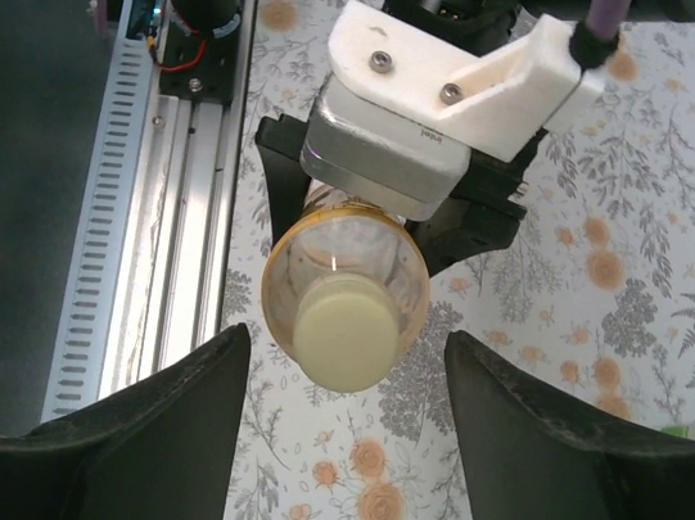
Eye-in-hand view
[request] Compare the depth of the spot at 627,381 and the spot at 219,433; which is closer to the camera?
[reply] spot at 219,433
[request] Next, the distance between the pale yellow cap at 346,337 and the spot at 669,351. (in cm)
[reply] 49.3
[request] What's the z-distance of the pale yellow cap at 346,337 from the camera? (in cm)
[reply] 14.0
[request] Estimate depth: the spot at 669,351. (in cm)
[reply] 50.3
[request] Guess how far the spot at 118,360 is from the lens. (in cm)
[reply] 42.3
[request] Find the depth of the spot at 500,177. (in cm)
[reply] 13.6
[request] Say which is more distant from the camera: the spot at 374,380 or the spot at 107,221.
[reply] spot at 107,221
